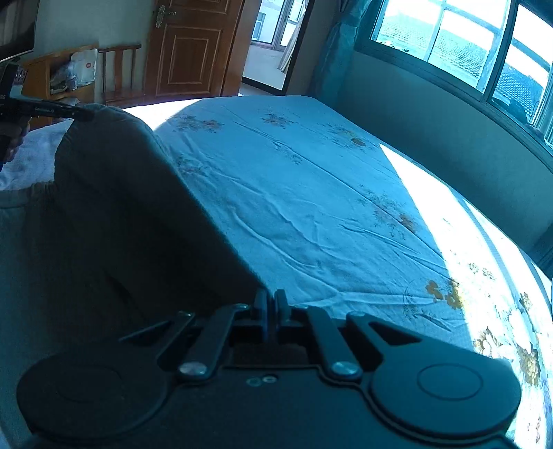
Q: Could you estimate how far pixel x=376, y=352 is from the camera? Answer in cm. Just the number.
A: 6.4
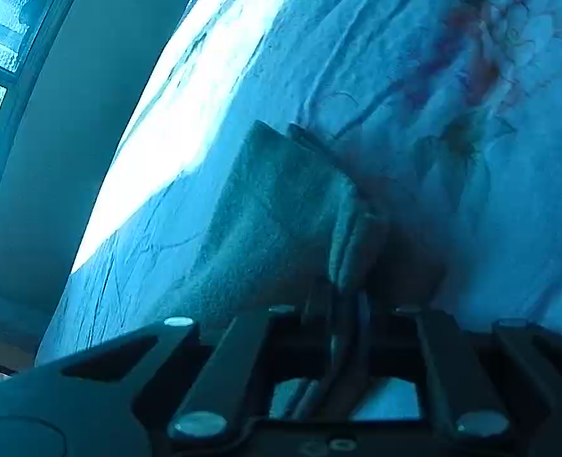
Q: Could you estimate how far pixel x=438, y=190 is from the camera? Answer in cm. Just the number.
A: 15.2
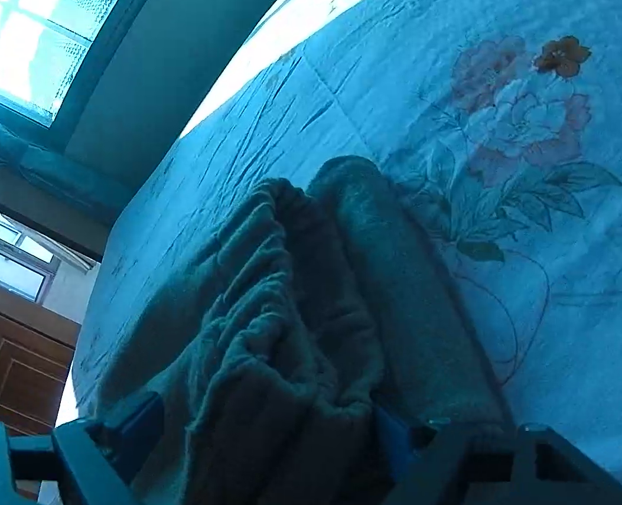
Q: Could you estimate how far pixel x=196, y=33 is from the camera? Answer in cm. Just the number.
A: 147.6
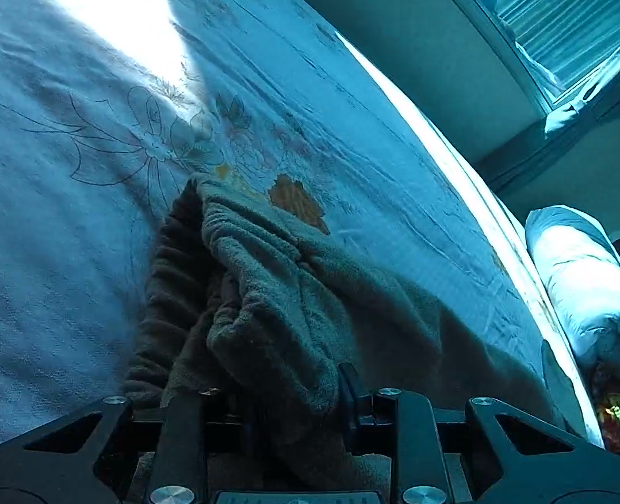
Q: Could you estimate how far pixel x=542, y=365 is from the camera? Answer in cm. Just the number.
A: 64.2
